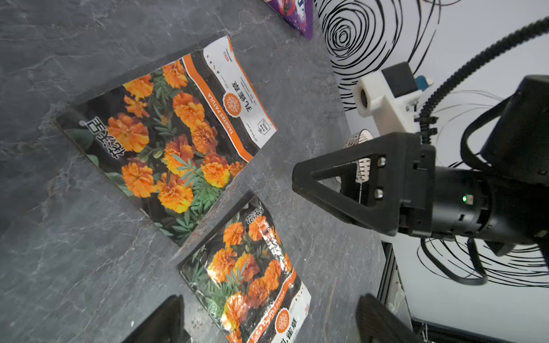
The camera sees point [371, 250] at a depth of 49.8 centimetres.
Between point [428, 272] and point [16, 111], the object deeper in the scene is point [428, 272].
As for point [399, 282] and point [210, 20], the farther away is point [399, 282].
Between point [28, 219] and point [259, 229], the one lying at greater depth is point [259, 229].
